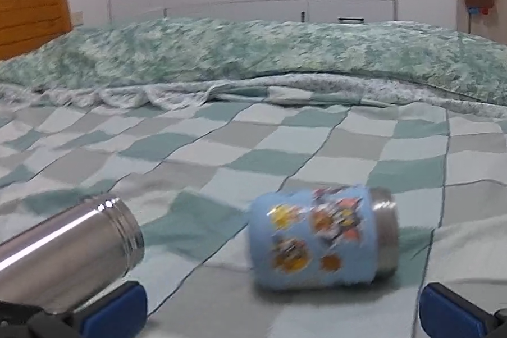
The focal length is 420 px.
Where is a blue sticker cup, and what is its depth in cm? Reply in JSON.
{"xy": [317, 239], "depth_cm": 30.9}
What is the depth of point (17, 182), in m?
0.554
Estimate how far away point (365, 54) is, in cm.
87.2
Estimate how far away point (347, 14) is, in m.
1.939
